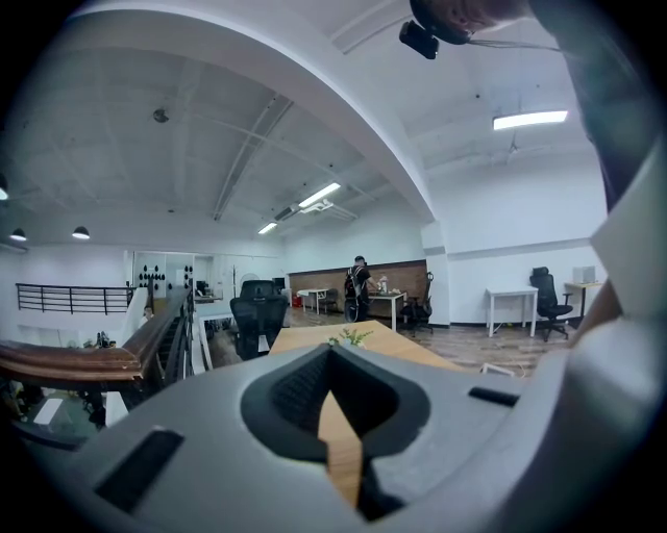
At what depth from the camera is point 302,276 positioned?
5.749 m

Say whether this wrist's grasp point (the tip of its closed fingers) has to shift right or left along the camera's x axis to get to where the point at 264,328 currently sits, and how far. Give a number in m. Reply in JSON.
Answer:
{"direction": "left", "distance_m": 0.648}

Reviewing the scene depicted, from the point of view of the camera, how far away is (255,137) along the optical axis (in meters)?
1.927

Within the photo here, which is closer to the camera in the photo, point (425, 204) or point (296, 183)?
point (425, 204)

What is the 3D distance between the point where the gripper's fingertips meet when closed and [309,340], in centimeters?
92.0

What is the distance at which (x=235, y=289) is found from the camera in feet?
15.850

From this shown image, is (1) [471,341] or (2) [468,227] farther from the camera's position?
(2) [468,227]

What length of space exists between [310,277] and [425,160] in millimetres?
4701

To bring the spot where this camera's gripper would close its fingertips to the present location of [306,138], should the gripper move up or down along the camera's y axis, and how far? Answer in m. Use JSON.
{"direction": "up", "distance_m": 2.141}

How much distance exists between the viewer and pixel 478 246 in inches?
89.41

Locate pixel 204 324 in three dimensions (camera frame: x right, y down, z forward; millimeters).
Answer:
(-2470, 1130, 2460)

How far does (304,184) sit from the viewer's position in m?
3.494

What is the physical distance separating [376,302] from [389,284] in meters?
0.565

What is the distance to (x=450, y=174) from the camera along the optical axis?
2504 millimetres

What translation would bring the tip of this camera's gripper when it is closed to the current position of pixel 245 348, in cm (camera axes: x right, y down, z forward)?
(-80.7, 70.5, 113.8)

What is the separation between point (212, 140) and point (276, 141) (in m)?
1.103

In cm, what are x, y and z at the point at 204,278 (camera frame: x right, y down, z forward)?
(-448.2, 43.4, 464.9)

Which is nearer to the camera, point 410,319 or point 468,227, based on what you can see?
point 468,227

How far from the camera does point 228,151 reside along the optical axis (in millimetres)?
2122

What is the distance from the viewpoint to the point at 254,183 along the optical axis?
10.453 feet

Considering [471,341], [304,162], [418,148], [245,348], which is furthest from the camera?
[304,162]

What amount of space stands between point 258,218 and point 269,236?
0.817m

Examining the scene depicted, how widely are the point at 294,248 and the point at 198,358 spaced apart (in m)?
4.907

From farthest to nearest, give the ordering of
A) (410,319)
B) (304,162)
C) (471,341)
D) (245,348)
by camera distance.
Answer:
(410,319) > (304,162) > (471,341) > (245,348)

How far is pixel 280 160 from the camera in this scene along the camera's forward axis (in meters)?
2.598

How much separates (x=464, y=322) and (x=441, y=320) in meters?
0.474

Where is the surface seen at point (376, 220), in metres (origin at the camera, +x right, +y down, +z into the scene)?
(1.132, -1.177, 3.839)
